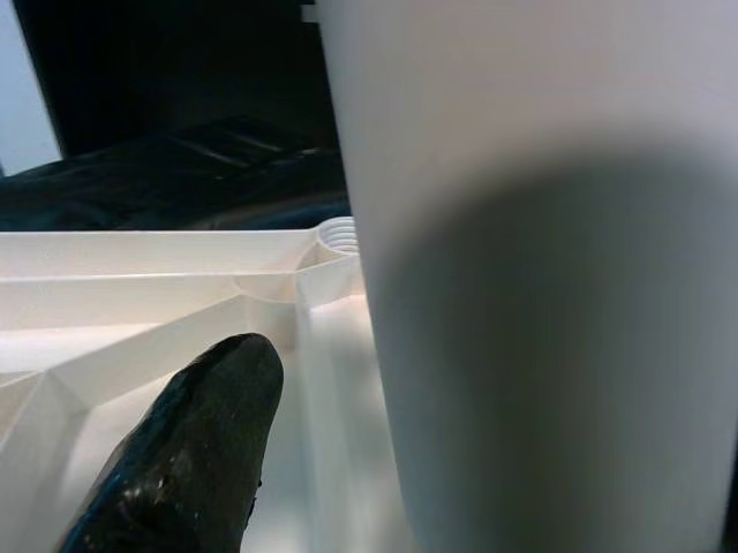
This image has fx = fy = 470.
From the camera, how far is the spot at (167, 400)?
It's 3.0 in away.
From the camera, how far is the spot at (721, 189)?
It's 2.6 in away.
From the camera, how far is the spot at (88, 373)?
It's 7.4 in away.
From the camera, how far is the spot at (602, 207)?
It's 2.6 in away.
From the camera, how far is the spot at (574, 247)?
It's 2.7 in away.
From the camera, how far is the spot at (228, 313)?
It's 8.8 in away.
